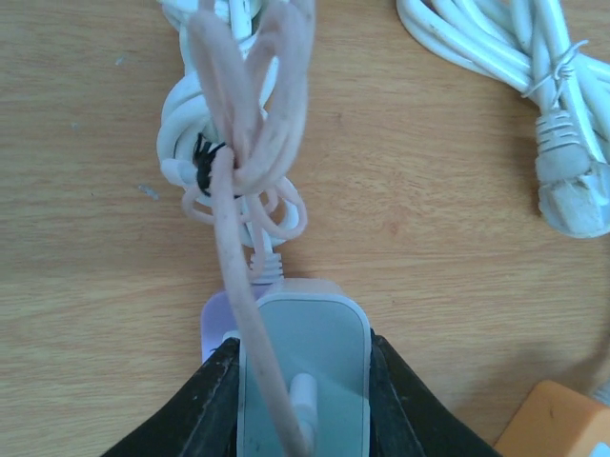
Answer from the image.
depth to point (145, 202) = 16 cm
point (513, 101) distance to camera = 19 cm
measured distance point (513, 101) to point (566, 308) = 11 cm
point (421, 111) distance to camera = 18 cm
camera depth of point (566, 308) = 18 cm
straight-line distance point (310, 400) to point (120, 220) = 12 cm
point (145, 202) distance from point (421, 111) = 13 cm
